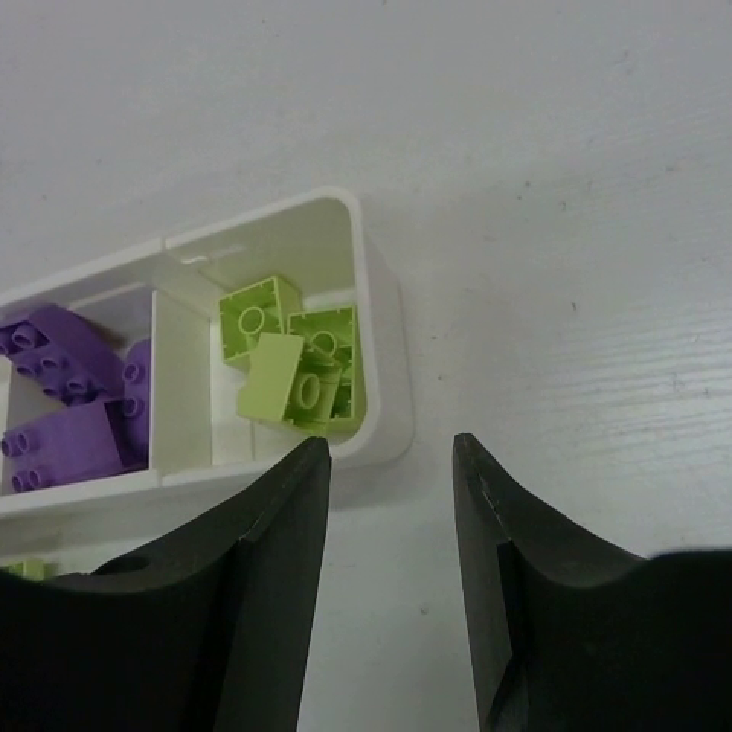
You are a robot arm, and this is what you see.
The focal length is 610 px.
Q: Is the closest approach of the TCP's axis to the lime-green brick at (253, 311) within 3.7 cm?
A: No.
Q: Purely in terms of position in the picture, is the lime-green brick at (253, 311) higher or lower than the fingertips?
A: Higher.
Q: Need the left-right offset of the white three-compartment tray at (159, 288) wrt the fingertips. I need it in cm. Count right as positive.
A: -10.4
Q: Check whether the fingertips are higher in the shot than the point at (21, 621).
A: Yes.
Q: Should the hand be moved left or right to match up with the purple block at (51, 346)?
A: left
